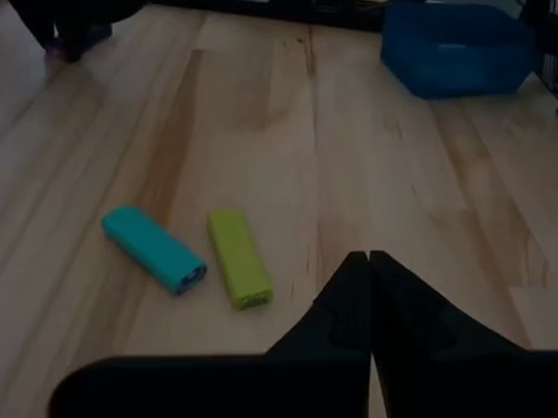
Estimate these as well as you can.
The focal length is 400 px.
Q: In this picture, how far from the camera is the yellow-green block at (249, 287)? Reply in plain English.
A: 25.1 cm, roughly.
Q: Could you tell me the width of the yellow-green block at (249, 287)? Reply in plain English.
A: Best guess: 2.4 cm.
